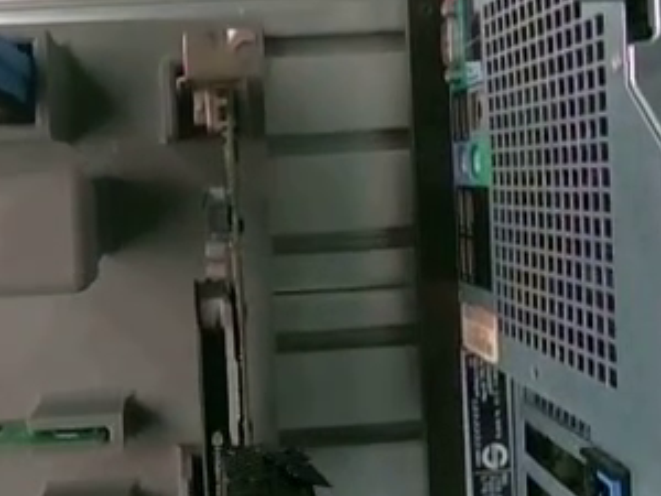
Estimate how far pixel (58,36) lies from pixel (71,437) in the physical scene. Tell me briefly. It comes to 154 mm.
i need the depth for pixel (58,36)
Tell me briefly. Roughly 327 mm from the viewpoint.
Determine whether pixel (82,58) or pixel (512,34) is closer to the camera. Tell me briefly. It looks like pixel (512,34) is nearer.
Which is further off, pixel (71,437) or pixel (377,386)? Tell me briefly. Probably pixel (377,386).
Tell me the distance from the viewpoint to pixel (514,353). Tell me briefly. 292 mm.
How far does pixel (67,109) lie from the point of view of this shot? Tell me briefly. Roughly 320 mm.
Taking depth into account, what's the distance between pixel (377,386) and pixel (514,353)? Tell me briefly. It comes to 83 mm.
